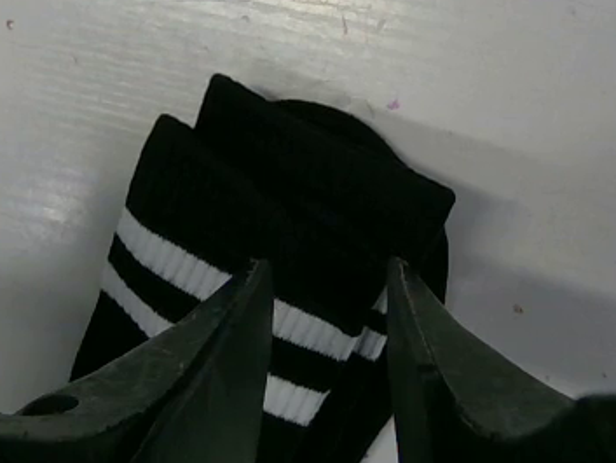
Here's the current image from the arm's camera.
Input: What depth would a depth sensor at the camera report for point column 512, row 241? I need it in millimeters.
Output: 189 millimeters or so.
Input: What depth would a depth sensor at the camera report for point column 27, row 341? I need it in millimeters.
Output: 236 millimeters or so.
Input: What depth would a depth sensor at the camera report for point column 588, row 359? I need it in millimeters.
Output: 189 millimeters or so.
